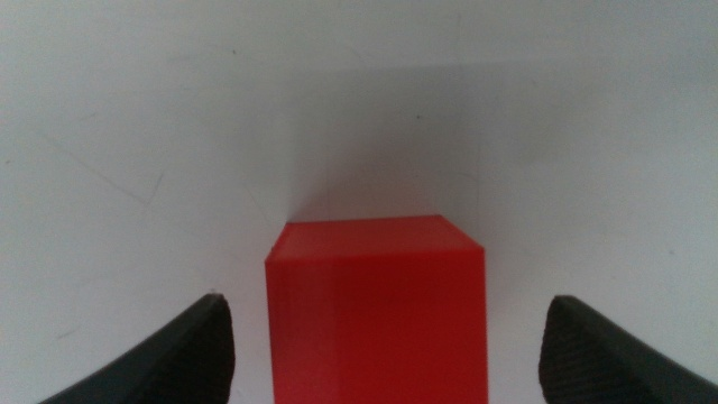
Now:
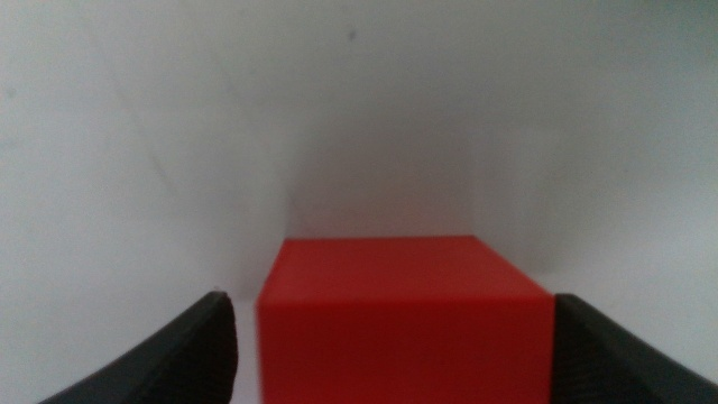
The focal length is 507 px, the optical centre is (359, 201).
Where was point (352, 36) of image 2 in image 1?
out of view
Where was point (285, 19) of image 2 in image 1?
out of view
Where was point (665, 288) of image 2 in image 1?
out of view
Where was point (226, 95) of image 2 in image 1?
out of view
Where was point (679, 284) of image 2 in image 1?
out of view
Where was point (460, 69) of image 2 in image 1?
out of view
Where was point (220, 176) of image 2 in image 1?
out of view
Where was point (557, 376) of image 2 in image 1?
on the gripper
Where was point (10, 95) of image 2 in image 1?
out of view
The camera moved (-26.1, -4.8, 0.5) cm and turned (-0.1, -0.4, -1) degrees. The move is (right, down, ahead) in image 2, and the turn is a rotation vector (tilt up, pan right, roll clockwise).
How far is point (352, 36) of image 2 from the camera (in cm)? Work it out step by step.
Same point in image 1: out of view, so can't triangulate
Depth: about 12.4 cm
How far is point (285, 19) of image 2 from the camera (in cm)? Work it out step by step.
Same point in image 1: out of view, so can't triangulate
Depth: about 12.3 cm
